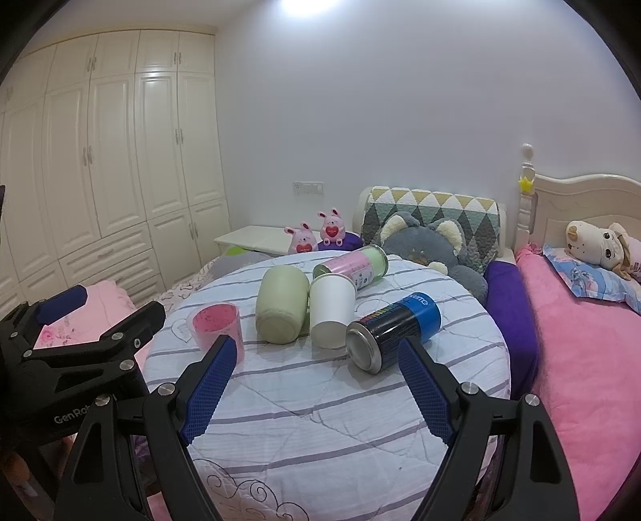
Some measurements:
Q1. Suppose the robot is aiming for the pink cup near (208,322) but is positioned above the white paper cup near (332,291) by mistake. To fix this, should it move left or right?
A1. left

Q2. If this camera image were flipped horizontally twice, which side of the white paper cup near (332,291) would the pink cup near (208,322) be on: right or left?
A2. left

